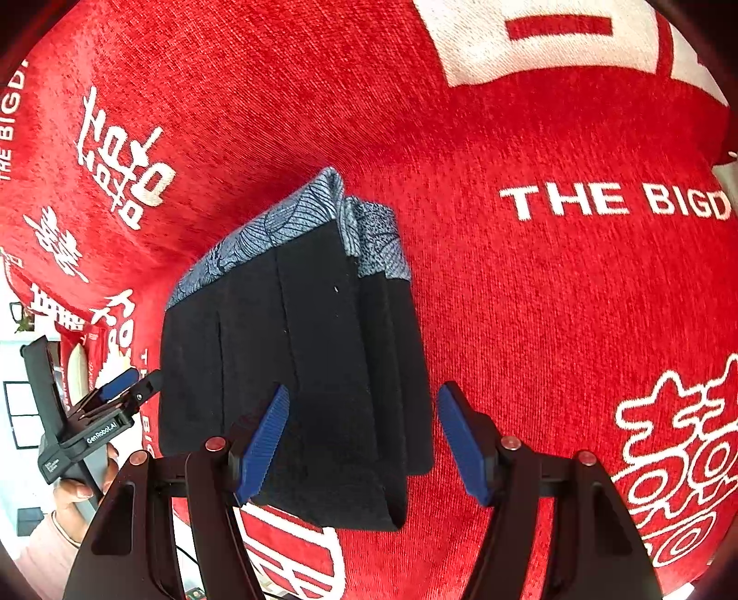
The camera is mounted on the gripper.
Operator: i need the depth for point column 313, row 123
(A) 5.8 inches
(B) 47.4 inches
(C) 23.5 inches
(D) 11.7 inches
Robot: A
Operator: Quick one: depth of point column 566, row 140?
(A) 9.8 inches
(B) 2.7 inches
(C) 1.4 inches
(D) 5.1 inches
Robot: D
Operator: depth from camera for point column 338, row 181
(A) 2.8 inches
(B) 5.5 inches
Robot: B
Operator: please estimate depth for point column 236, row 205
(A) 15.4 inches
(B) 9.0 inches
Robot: B
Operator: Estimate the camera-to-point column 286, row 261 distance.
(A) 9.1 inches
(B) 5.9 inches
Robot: B
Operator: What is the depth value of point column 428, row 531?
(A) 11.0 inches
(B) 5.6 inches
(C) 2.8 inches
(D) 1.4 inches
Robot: B
